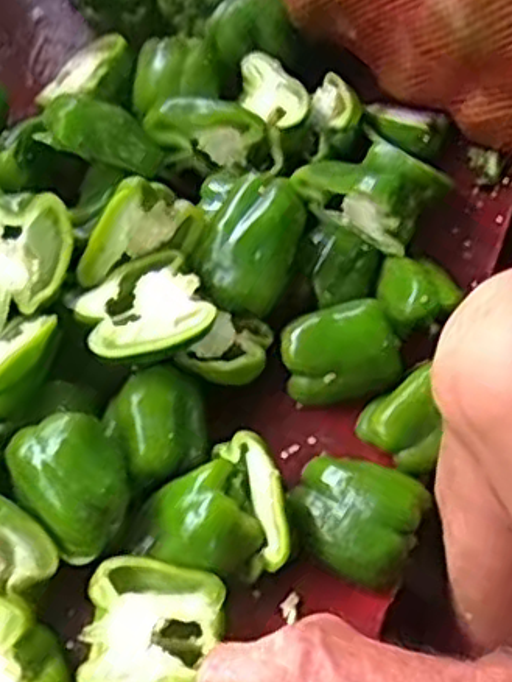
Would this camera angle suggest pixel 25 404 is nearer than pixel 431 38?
Yes

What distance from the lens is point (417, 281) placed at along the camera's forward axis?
61.3 cm

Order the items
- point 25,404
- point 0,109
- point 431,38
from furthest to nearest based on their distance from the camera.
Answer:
point 0,109 → point 431,38 → point 25,404

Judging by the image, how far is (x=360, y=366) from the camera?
584 mm

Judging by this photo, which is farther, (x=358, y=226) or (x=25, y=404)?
(x=358, y=226)

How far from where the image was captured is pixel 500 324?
0.39 meters

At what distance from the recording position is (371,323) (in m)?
0.59

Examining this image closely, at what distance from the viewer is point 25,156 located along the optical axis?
0.68 m

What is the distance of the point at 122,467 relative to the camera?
21.41 inches

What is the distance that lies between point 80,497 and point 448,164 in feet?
1.26

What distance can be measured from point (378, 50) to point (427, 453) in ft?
1.03

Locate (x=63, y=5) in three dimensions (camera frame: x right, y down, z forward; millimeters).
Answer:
(-170, -297, 840)

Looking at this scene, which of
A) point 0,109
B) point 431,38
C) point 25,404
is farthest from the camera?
point 0,109

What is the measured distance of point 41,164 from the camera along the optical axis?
0.69m

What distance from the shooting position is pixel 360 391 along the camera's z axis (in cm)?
58.8

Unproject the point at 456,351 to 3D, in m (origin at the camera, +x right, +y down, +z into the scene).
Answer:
(0.091, 0.005, 0.401)

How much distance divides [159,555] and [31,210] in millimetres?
232

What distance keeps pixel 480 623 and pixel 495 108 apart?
1.218 ft

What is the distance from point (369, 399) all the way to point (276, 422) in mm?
64

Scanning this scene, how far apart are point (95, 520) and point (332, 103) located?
1.200ft

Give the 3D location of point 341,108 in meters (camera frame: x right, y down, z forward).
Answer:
(0.066, -0.174, 0.689)

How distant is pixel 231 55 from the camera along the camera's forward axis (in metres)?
0.73
